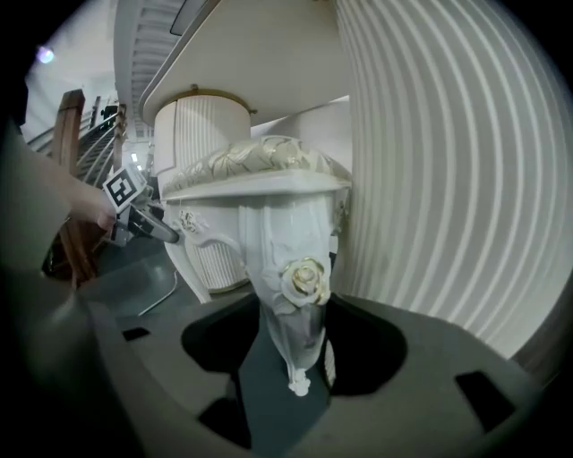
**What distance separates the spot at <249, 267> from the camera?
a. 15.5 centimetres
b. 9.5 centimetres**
b

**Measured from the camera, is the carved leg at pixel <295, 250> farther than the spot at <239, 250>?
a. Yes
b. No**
b

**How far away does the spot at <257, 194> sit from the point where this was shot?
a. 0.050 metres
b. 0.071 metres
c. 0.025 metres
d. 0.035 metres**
b

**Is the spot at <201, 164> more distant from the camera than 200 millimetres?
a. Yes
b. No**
b

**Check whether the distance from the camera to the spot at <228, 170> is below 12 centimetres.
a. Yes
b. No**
a

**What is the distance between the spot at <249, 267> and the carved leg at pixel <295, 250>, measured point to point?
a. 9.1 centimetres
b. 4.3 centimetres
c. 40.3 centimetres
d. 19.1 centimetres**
b

